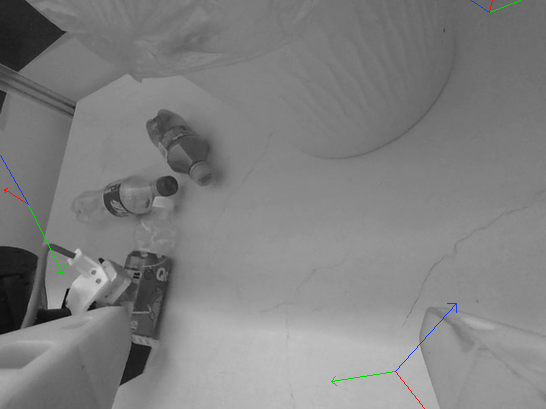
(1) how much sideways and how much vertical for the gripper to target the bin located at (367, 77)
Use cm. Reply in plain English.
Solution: For the TCP to aim directly at the bin located at (367, 77), the required in-plane correction is 6.8 cm right and 4.6 cm up.
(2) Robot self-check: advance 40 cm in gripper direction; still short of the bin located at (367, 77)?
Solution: nope
